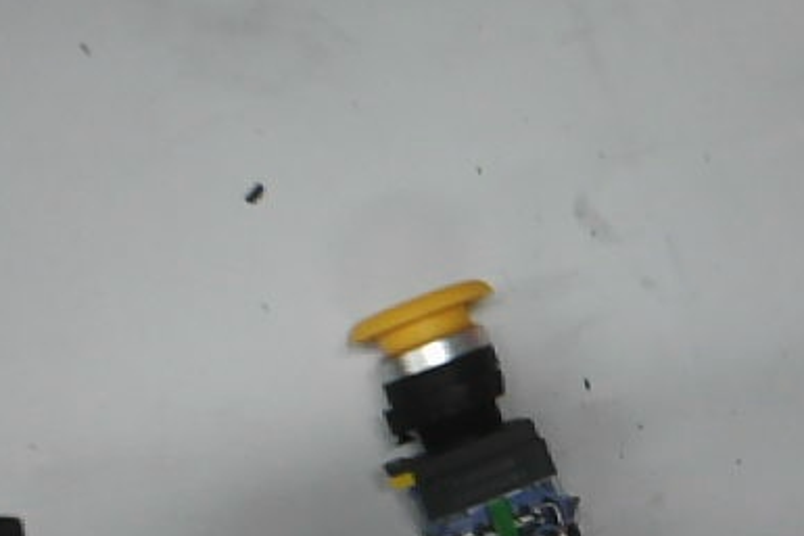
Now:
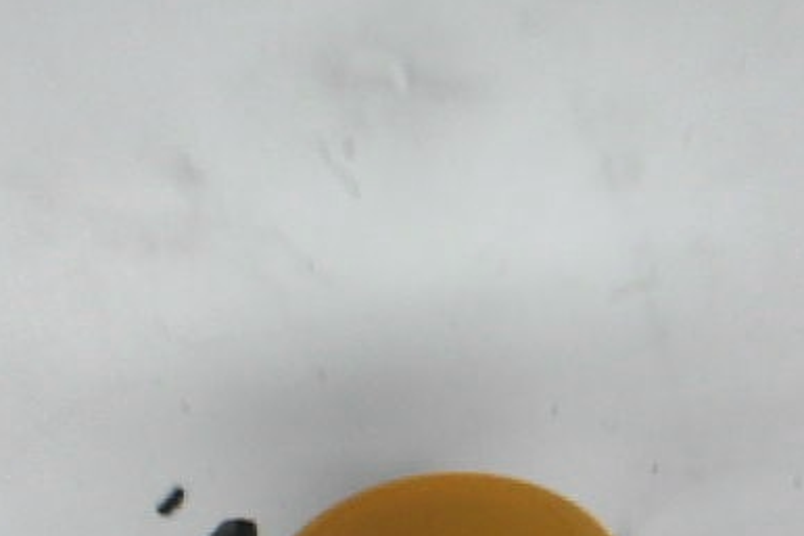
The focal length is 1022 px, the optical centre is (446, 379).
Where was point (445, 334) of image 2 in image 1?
[443, 73]
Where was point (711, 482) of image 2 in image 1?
[643, 162]
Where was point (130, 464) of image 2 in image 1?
[231, 177]
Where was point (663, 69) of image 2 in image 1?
out of view
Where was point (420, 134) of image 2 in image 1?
out of view
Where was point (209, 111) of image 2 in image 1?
out of view
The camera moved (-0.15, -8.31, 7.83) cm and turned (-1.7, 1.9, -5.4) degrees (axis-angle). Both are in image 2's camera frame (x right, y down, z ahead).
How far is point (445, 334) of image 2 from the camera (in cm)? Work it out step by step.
Match in image 1: (443, 73)
Lens distortion: small
With the camera's turn undone = (443, 73) rotated by (1.7, -1.9, 5.4) degrees = (439, 39)
Disparity in y = 39 − 334 = -295 px
Pixels from centre = 39 − 379 = -340 px
Depth = (focal length × move down − pixels from centre × move ahead) / disparity = (1022 × (-8.31) − (-340) × 7.83) / (-295) = (-8492.82 − (-2662.2)) / (-295) = -5830.62 / (-295) = 19.8 cm
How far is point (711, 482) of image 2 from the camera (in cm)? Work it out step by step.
Match in image 1: (643, 162)
Lens distortion: small
With the camera's turn undone = (643, 162) rotated by (1.7, -1.9, 5.4) degrees = (630, 150)
Disparity in y = 150 − 482 = -332 px
Pixels from centre = 150 − 379 = -229 px
Depth = (focal length × move down − pixels from centre × move ahead) / disparity = (1022 × (-8.31) − (-229) × 7.83) / (-332) = (-8492.82 − (-1793.07)) / (-332) = -6699.75 / (-332) = 20.2 cm
